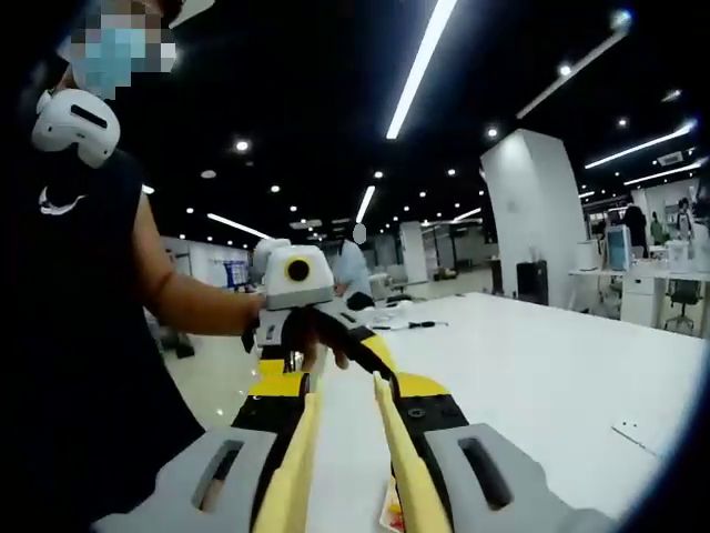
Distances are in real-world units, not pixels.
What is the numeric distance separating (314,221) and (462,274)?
156.88 inches

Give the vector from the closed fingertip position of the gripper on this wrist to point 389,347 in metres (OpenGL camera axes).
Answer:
(0.156, -0.269, -0.830)

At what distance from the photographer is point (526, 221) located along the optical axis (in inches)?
89.12

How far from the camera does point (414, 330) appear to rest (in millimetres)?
1123

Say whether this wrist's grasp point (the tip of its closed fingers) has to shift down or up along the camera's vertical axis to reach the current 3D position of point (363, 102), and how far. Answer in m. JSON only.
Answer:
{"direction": "up", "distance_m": 1.889}

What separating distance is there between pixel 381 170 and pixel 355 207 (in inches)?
60.60

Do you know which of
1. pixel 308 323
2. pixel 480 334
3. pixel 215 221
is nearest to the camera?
pixel 308 323

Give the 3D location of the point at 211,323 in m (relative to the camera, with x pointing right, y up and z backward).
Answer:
(-0.245, -0.093, -0.354)

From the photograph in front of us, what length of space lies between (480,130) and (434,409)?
3561 mm

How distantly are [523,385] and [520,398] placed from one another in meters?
0.057

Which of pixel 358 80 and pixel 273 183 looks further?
pixel 273 183

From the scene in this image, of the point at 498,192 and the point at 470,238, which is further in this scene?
the point at 470,238

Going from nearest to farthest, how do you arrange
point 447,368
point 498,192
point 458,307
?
1. point 447,368
2. point 458,307
3. point 498,192

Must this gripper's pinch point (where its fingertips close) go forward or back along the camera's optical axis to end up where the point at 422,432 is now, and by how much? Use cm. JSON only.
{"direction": "back", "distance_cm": 6.7}

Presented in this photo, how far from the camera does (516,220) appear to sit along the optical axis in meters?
2.447

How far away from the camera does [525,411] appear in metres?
0.341

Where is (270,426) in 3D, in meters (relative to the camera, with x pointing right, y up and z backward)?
(-0.026, -0.051, -0.061)

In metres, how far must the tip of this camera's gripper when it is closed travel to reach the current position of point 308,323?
0.138

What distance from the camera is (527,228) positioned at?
2263 mm

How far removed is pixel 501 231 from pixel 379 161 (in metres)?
2.133

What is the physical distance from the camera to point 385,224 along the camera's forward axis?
6142 mm

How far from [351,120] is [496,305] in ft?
8.151

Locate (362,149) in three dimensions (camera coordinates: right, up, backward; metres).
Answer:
(0.163, 1.743, -3.046)

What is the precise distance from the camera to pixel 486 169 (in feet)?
9.421

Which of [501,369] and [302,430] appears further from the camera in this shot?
[501,369]

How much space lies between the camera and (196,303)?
13.76 inches

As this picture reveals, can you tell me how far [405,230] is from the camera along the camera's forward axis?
236.87 inches
